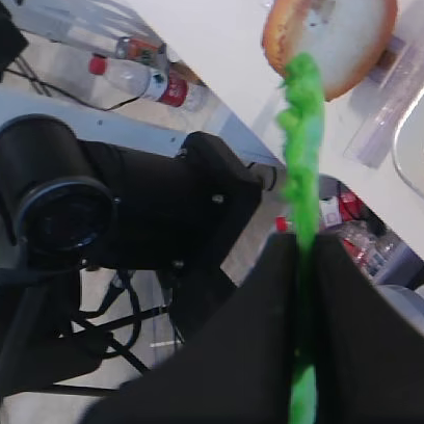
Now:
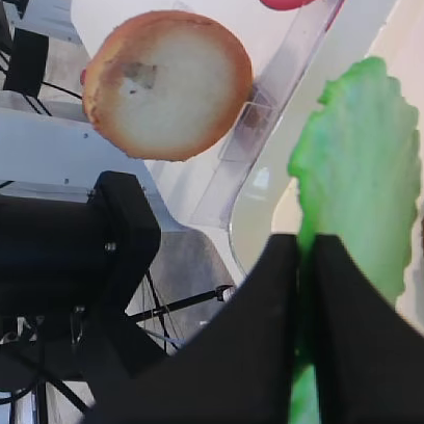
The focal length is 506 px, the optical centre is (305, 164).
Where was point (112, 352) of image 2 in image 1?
[216, 302]
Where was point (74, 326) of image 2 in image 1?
[171, 284]
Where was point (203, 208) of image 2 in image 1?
[329, 151]
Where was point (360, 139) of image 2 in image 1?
out of view
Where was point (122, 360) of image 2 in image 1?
hidden
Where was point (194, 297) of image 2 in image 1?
hidden
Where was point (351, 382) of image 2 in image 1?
on the gripper
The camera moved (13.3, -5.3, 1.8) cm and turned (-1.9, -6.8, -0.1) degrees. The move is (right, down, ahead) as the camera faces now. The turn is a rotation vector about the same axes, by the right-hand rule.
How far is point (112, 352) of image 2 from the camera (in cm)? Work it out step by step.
Same point in image 1: (216, 302)
Lens distortion: small
Without the rotation = (216, 302) rotated by (1.9, 6.8, 0.1) degrees = (277, 282)
Disparity in x = 277 - 112 = 165 px
Pixels from centre = 277 - 305 = -28 px
Depth = (focal length * move right - pixels from centre * move ahead) / disparity = (506 * 13.3 - (-28) * 1.8) / 165 = (6729.8 - (-50.4)) / 165 = 6780.2 / 165 = 41.1 cm
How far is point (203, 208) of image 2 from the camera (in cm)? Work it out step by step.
Same point in image 1: (329, 151)
Lens distortion: small
Without the rotation = (329, 151) rotated by (1.9, 6.8, 0.1) degrees = (390, 134)
Disparity in x = 390 - 203 = 187 px
Pixels from centre = 390 - 305 = 85 px
Depth = (focal length * move right - pixels from centre * move ahead) / disparity = (506 * 13.3 - 85 * 1.8) / 187 = (6729.8 - 153) / 187 = 6576.8 / 187 = 35.2 cm
